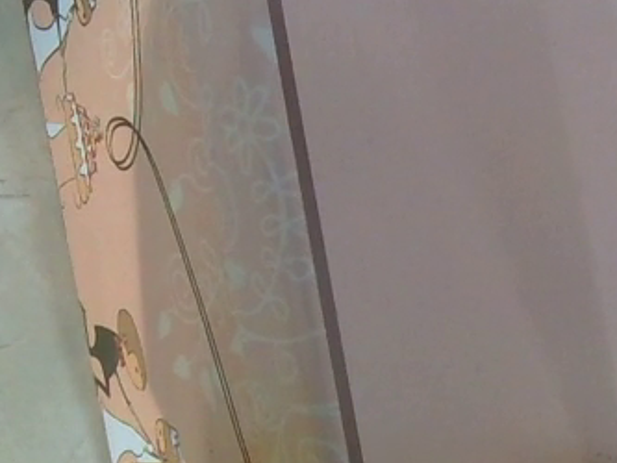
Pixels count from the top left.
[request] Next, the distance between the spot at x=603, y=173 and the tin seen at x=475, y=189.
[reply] Roughly 1 inch.
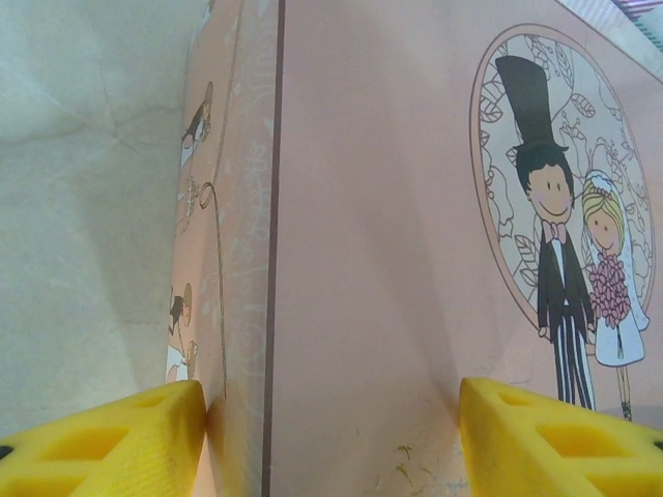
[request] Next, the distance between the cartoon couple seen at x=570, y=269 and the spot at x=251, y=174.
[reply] Roughly 4 inches.
